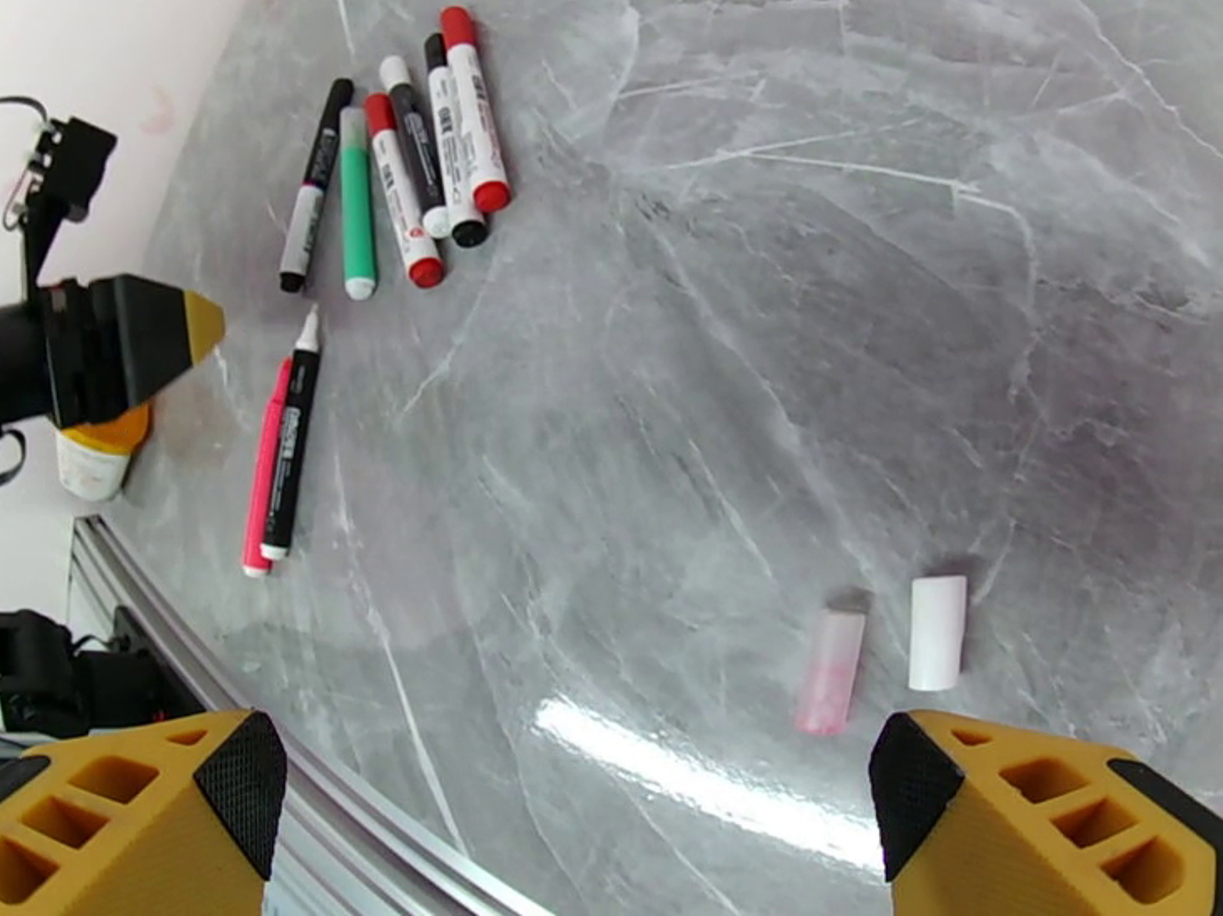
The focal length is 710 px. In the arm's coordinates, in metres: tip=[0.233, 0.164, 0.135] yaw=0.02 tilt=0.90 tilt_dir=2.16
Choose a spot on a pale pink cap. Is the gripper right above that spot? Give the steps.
Pale pink cap: pixel (836, 649)
Where the gripper would land: (817, 666)
Error right in the image ≈ 0.006 m
Error up in the image ≈ 0.004 m
Image right, in the arm's axes = (cos(yaw), sin(yaw)) = (cos(0.02), sin(0.02)) = (1.000, 0.020)
Image up, in the arm's axes = (-sin(yaw), cos(yaw)) = (-0.020, 1.000)
Move = error right × image right + error up × image up = 0.006 × (1.000, 0.020) + 0.004 × (-0.020, 1.000) = (0.006, 0.004) m
Goal = tip + move = (0.233, 0.164) + (0.006, 0.004) = (0.239, 0.168) m
Length of the move = √(0.006² + 0.004²) = 0.007 m
Lined up (within 0.02 m)? 0.007 < 0.02, so yes
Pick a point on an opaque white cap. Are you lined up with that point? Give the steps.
Opaque white cap: pixel (938, 596)
Where the gripper would land: (817, 666)
Error right in the image ≈ 0.036 m
Error up in the image ≈ 0.017 m
Image right, in the arm's axes = (cos(yaw), sin(yaw)) = (cos(0.02), sin(0.02)) = (1.000, 0.020)
Image up, in the arm's axes = (-sin(yaw), cos(yaw)) = (-0.020, 1.000)
Move = error right × image right + error up × image up = 0.036 × (1.000, 0.020) + 0.017 × (-0.020, 1.000) = (0.036, 0.018) m
Goal = tip + move = (0.233, 0.164) + (0.036, 0.018) = (0.269, 0.182) m
Length of the move = √(0.036² + 0.018²) = 0.040 m
Lined up (within 0.02 m)? 0.040 ≥ 0.02, so no
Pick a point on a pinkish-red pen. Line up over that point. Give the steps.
Pinkish-red pen: pixel (266, 456)
Where the gripper would land: (817, 666)
Error right in the image ≈ -0.286 m
Error up in the image ≈ 0.092 m
Image right, in the arm's axes = (cos(yaw), sin(yaw)) = (cos(0.02), sin(0.02)) = (1.000, 0.020)
Image up, in the arm's axes = (-sin(yaw), cos(yaw)) = (-0.020, 1.000)
Move = error right × image right + error up × image up = -0.286 × (1.000, 0.020) + 0.092 × (-0.020, 1.000) = (-0.288, 0.086) m
Goal = tip + move = (0.233, 0.164) + (-0.288, 0.086) = (-0.055, 0.250) m
Length of the move = √((-0.288)² + 0.086²) = 0.301 m
Already lined up (within 0.02 m)? 0.301 ≥ 0.02, so no
